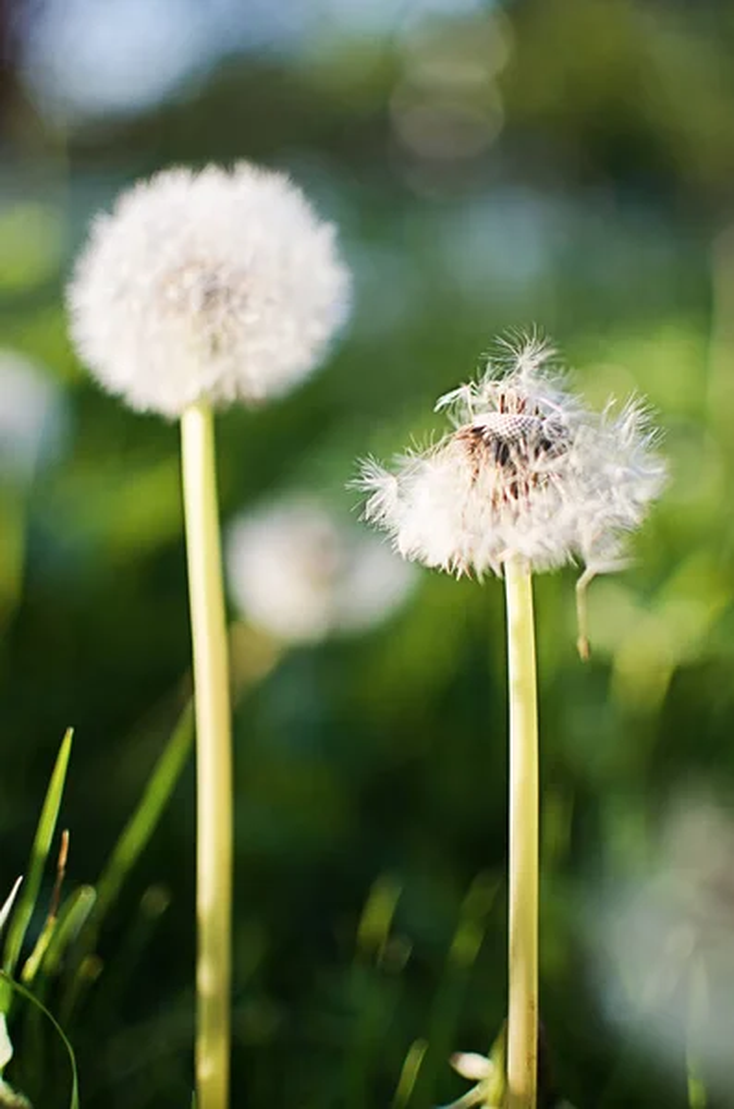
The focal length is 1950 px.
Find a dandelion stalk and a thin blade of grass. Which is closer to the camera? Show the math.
Dandelion stalk: pixel (524, 840), depth ≈ 25.2 cm
Thin blade of grass: pixel (145, 814), depth ≈ 35.8 cm
Compare the depths: 25.2 < 35.8
Closer: dandelion stalk
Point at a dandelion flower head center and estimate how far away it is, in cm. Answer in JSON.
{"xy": [513, 448], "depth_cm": 25.2}
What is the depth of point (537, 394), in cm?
25.7
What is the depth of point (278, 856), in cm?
47.5
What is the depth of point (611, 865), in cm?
44.8
